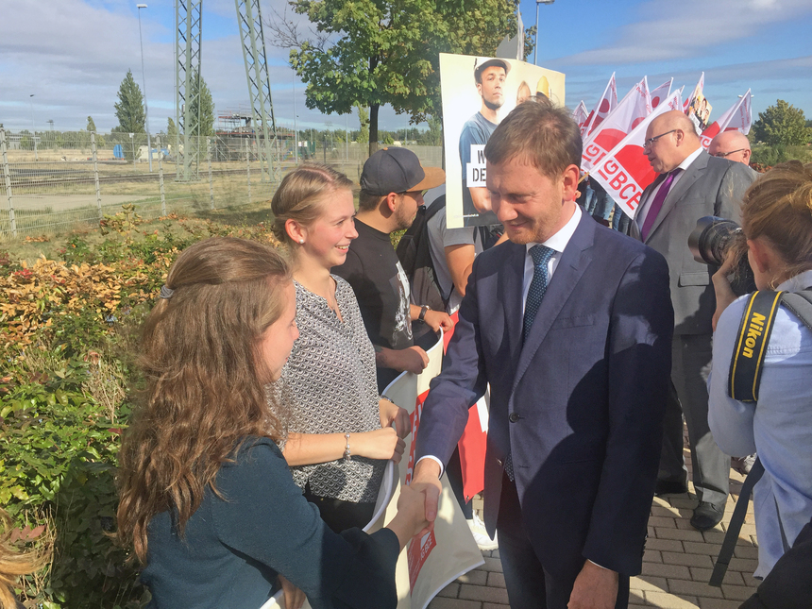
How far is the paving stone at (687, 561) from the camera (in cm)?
363.2
